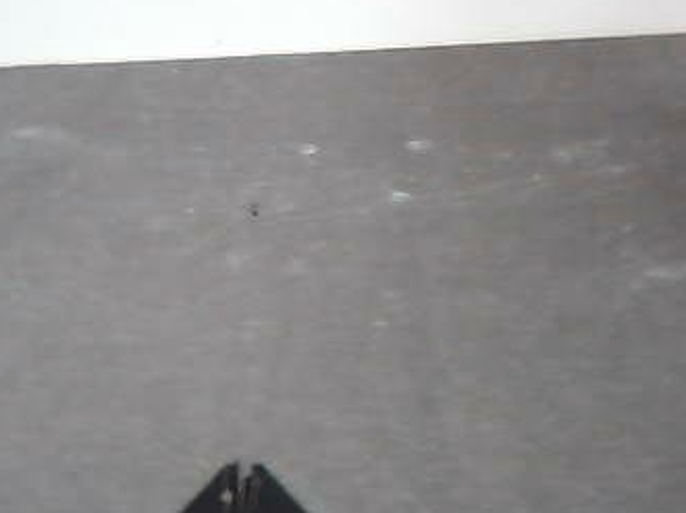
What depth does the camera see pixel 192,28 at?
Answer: 0.692 m.
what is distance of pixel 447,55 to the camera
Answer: 0.688 m.
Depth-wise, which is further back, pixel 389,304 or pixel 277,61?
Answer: Pixel 277,61.
